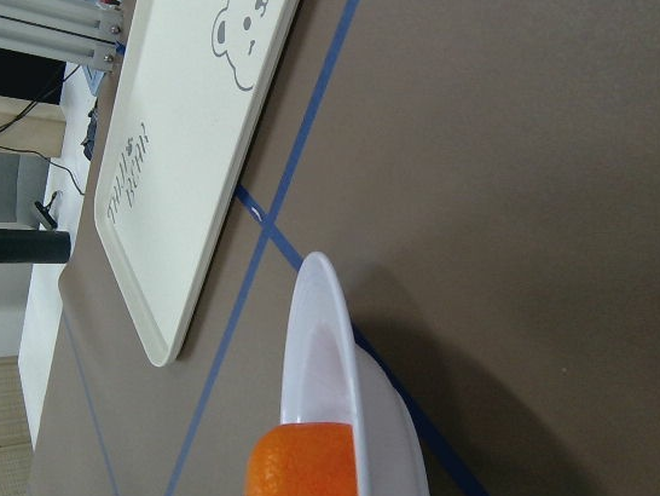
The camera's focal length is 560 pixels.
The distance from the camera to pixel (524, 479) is 8.5in.
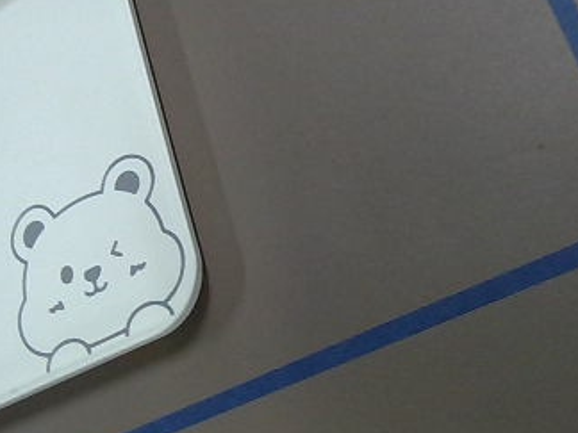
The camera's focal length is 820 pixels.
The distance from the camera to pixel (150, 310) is 17.0in.
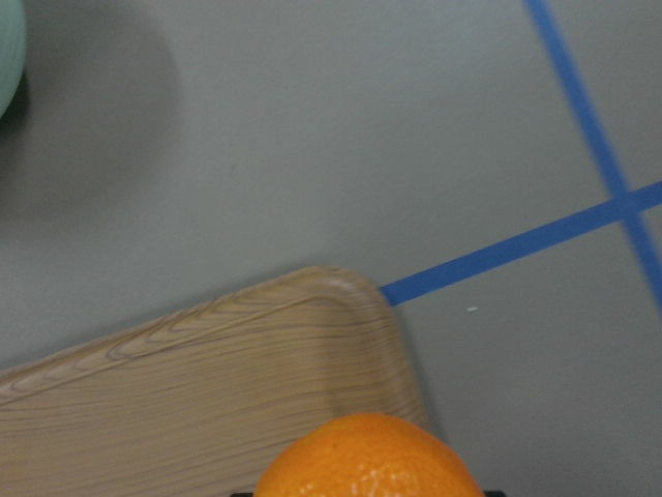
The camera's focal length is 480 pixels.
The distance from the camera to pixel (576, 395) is 8.0in.
